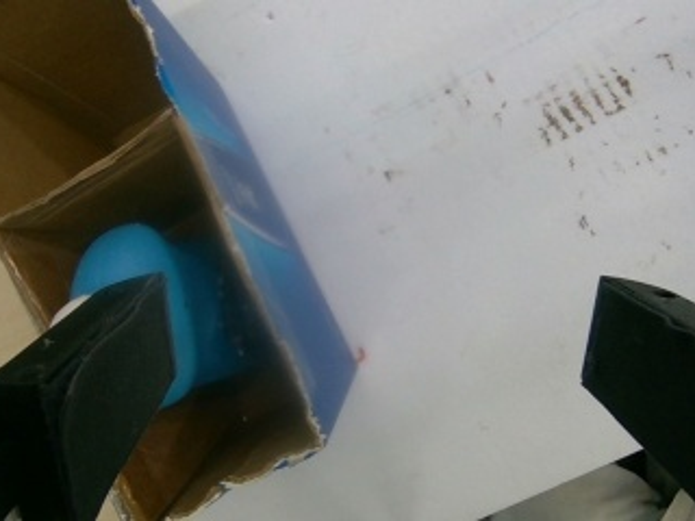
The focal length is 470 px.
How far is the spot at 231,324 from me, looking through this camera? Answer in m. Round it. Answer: Roughly 0.24 metres
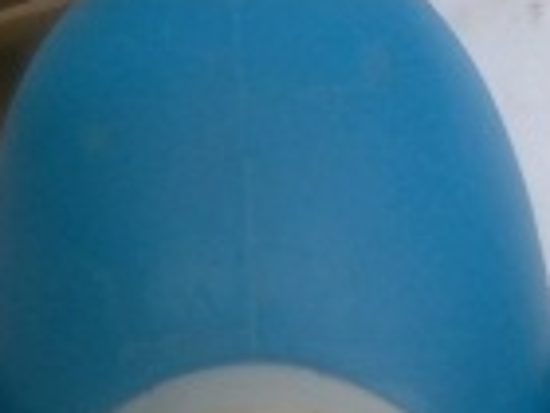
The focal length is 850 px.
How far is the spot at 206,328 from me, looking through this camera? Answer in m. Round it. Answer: Roughly 0.07 metres
